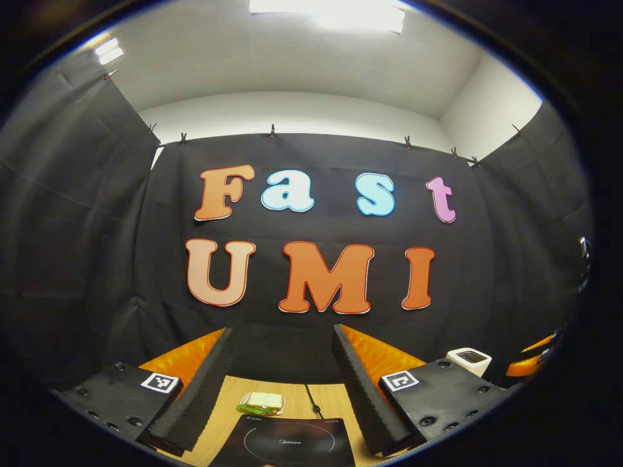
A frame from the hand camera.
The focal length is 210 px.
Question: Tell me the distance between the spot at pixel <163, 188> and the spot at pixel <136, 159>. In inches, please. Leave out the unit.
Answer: 11.1

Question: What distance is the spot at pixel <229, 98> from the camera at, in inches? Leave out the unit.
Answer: 84.4

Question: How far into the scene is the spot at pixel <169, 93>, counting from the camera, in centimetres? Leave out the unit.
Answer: 180.6

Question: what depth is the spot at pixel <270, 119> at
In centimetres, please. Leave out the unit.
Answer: 215.7

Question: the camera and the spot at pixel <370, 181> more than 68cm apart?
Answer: Yes.

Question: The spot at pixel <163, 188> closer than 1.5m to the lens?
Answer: Yes.

